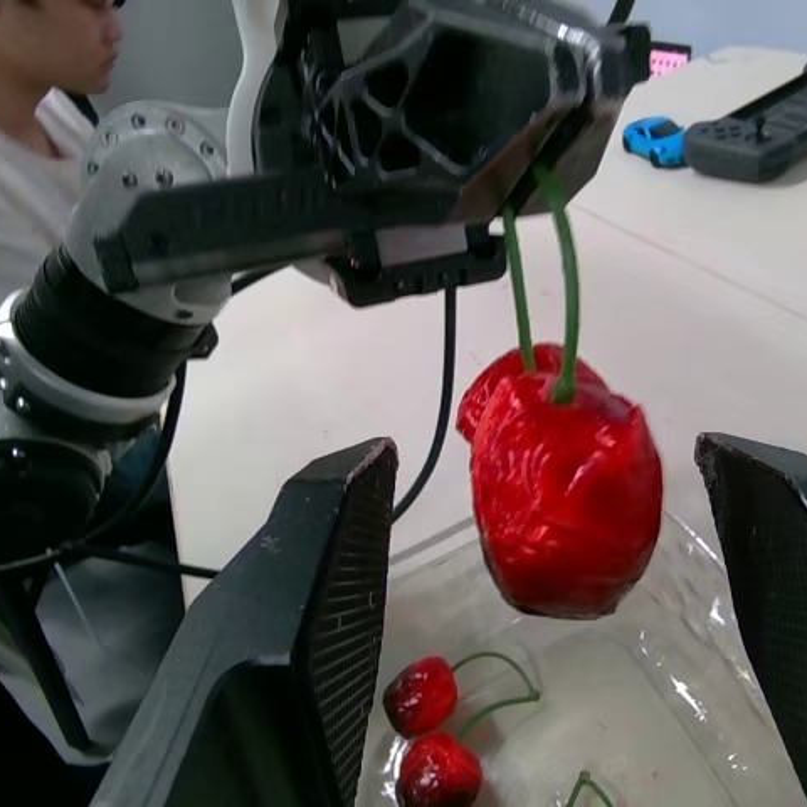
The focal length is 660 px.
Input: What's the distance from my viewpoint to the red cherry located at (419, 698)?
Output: About 25.7 centimetres.
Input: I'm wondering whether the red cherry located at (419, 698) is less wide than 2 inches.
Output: Yes.
